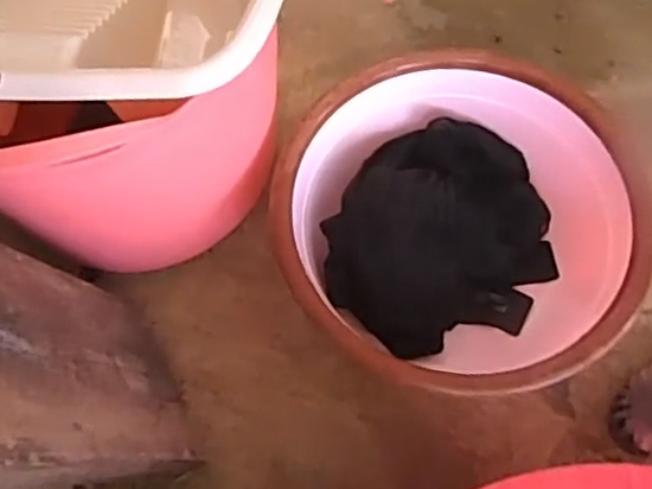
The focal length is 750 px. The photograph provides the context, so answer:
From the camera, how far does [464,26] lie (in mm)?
1125

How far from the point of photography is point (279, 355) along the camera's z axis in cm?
91.5

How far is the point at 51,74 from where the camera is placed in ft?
1.943

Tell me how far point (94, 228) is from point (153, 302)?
0.430 feet

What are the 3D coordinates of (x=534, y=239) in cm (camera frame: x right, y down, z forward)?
(25.1, -0.9, 93.0)

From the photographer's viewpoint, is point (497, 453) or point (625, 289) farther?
point (497, 453)

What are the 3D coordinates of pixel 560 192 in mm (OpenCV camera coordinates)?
(286, -66, 939)

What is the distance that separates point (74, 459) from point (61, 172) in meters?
0.349

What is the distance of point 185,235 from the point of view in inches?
37.77

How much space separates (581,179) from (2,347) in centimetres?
65.6

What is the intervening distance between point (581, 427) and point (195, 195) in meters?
0.531

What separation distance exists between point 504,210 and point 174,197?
40.6 centimetres

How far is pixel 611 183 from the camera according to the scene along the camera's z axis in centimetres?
86.4

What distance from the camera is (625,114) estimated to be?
104.7 centimetres

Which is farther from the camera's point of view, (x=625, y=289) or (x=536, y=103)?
(x=536, y=103)

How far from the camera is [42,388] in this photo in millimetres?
624

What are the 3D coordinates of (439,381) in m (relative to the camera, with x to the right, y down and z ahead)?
(0.110, 0.133, 0.762)

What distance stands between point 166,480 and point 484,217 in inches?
18.64

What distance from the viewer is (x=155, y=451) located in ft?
2.481

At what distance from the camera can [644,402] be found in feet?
2.880
